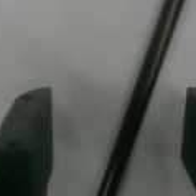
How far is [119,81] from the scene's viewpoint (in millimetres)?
114

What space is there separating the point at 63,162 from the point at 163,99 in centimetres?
3.8

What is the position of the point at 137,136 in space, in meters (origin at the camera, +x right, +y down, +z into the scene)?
(0.013, 0.012, 0.116)

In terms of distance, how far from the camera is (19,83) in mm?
114

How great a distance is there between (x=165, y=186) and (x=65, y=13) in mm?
64

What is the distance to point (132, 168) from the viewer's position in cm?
11.7

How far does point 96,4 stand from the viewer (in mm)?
111

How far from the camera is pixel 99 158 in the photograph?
11.7cm

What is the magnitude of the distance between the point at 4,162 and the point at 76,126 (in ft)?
0.160

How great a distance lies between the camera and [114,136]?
4.57 inches

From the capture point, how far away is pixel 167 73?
0.114 m

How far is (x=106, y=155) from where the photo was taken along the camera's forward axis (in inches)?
4.60

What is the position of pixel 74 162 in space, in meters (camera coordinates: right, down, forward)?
(-0.008, 0.021, 0.117)

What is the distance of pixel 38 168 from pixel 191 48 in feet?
0.209

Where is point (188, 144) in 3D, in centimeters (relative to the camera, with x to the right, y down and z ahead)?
(2.3, 1.2, 9.3)

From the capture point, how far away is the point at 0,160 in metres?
0.068

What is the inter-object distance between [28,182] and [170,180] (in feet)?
0.202

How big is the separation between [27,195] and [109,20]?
0.206 ft
